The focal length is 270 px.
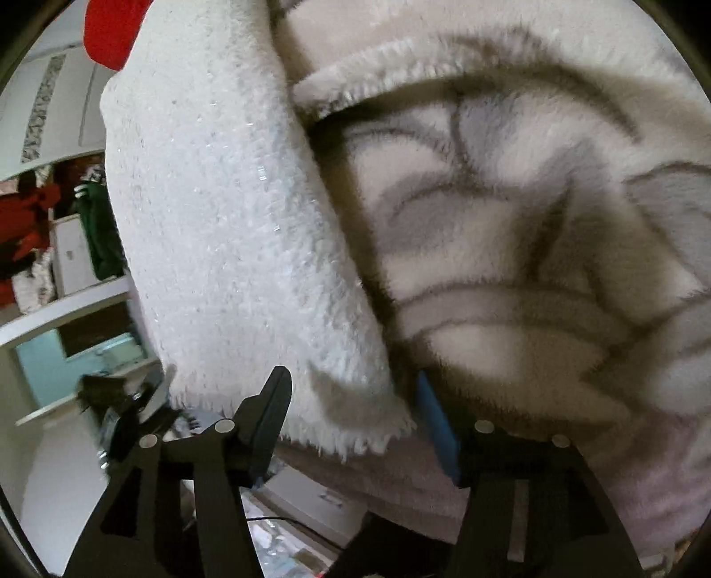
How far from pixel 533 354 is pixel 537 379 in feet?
0.034

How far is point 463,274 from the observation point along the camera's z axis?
8.6 centimetres

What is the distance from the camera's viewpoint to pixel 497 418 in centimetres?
9.0

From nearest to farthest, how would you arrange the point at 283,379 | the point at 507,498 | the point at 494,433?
the point at 507,498, the point at 494,433, the point at 283,379

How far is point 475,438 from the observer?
0.067 metres

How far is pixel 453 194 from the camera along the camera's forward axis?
0.079 m

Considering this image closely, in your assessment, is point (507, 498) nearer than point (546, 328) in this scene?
Yes

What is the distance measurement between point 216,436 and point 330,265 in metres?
0.068

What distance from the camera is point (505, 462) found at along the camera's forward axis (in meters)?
0.057

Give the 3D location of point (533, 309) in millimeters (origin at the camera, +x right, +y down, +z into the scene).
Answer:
(58, 2, 75)

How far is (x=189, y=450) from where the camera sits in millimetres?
60

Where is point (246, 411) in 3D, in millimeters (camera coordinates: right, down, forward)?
(-36, 37, 83)

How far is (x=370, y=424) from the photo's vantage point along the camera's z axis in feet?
0.376

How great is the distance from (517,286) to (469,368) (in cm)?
3.6

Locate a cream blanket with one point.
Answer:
(510,248)

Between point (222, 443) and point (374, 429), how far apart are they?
0.071 m

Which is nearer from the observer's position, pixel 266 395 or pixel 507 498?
pixel 507 498

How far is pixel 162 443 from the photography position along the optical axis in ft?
0.201
